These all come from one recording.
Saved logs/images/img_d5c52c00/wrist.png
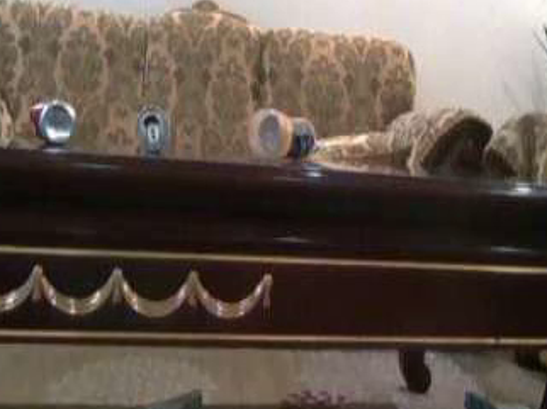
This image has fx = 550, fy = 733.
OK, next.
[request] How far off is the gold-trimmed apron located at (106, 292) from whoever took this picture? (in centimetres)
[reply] 84 centimetres
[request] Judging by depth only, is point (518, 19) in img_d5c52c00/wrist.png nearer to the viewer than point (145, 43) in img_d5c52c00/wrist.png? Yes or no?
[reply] no
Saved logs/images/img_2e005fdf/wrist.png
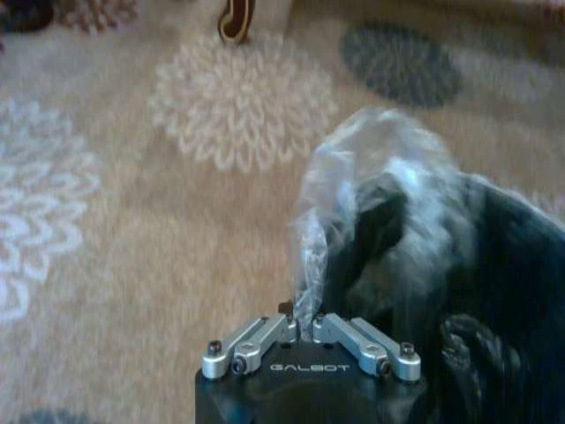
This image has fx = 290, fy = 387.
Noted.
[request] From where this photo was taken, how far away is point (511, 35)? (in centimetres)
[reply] 101 centimetres
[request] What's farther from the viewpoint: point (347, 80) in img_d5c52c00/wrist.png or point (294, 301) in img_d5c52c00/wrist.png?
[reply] point (347, 80) in img_d5c52c00/wrist.png
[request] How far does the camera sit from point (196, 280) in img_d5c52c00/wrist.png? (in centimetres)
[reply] 85 centimetres
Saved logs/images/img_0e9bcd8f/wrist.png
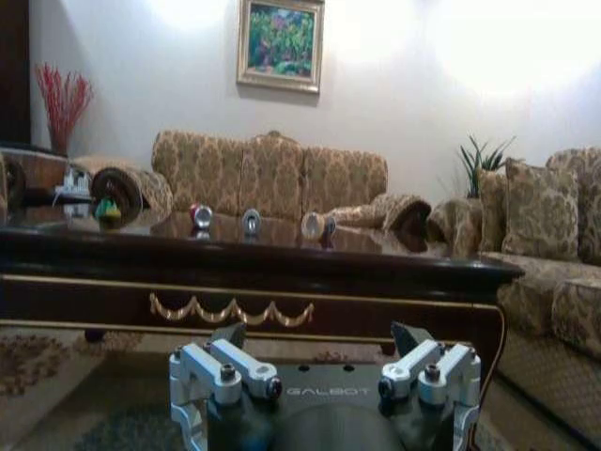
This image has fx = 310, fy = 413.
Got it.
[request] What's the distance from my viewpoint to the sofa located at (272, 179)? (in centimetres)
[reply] 266 centimetres
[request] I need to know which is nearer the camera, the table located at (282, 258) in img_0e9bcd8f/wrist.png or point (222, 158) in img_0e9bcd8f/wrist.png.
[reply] the table located at (282, 258) in img_0e9bcd8f/wrist.png
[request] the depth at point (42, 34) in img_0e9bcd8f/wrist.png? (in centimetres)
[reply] 268 centimetres
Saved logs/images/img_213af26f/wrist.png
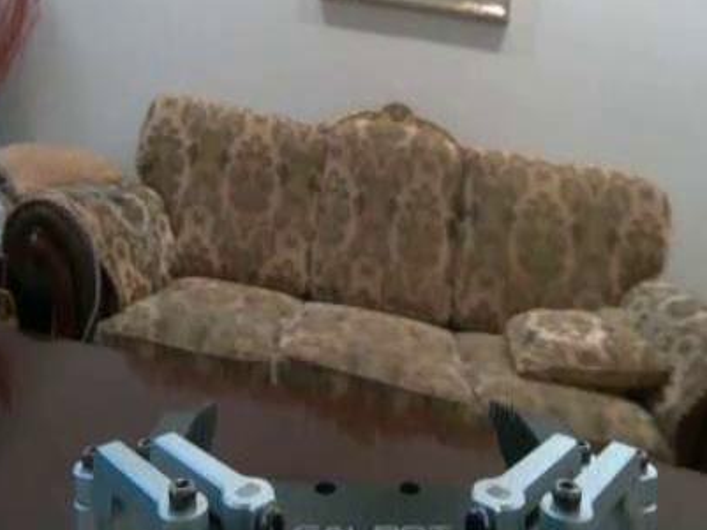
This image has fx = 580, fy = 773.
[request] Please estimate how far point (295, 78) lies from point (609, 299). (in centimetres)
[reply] 143 centimetres
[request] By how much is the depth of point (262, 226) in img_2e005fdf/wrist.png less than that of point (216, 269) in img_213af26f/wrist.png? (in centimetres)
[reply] 167 centimetres
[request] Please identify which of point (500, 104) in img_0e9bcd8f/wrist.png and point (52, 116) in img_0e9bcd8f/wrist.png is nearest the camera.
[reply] point (52, 116) in img_0e9bcd8f/wrist.png
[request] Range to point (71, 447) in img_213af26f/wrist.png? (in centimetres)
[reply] 89 centimetres
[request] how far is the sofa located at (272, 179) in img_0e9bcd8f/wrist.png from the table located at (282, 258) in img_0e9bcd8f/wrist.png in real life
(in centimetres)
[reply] 186 centimetres
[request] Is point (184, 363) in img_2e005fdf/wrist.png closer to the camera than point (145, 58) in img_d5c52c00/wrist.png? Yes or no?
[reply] yes
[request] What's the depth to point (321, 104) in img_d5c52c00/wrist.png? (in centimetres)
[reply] 264 centimetres
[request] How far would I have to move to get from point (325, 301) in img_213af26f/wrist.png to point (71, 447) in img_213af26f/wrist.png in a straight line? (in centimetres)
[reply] 134 centimetres
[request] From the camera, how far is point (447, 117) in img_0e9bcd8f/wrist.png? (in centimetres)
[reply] 312 centimetres
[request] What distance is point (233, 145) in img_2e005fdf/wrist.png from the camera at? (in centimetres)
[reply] 62 centimetres
